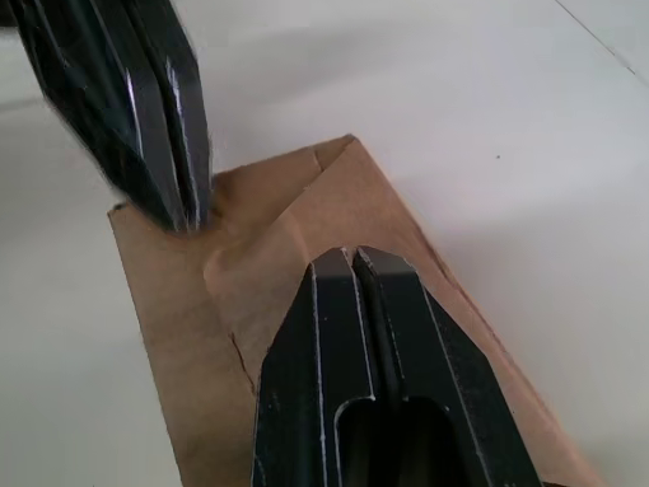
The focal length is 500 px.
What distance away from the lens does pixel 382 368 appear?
66 millimetres

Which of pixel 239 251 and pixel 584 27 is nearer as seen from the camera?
pixel 239 251

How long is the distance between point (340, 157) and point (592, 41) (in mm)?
225

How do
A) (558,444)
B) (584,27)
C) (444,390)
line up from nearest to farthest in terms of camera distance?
(444,390)
(558,444)
(584,27)

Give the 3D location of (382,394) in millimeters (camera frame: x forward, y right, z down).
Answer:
(63, 7, 19)

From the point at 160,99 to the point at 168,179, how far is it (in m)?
0.017

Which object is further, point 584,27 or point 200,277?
point 584,27

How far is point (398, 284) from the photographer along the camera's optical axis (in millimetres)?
78

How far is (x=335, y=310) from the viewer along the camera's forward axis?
7.2 cm

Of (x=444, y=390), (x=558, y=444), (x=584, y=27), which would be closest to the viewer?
(x=444, y=390)

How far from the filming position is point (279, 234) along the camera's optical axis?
0.116 m

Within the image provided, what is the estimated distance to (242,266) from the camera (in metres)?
0.112

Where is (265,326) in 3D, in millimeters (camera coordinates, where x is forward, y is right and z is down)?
(104, -13, 18)

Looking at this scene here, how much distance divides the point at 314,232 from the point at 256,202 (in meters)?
0.017

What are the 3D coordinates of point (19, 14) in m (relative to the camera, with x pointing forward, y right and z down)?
(0.107, -0.067, -0.051)

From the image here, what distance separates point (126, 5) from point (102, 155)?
33 mm

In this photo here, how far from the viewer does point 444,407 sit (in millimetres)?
60

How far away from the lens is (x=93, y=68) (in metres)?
0.097

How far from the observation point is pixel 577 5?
0.295 meters

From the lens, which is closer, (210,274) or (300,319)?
(300,319)

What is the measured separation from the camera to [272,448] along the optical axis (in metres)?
0.057

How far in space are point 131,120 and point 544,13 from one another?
27.7cm

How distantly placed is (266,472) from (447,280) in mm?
68
